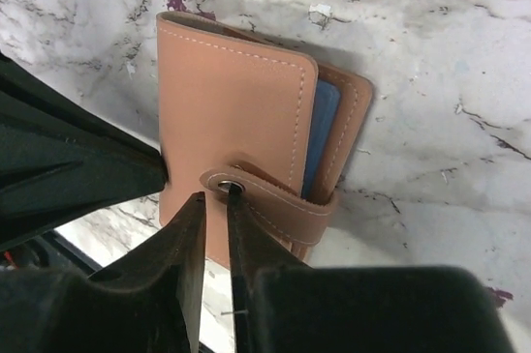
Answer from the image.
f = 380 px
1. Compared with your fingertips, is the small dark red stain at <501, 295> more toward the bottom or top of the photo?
Bottom.
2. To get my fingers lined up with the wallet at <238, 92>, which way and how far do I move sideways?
Right: 0.8 cm.
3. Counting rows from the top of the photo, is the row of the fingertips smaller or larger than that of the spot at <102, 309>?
Smaller.
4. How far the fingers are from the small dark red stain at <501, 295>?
9.9 cm.
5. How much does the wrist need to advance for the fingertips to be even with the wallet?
1.4 cm.
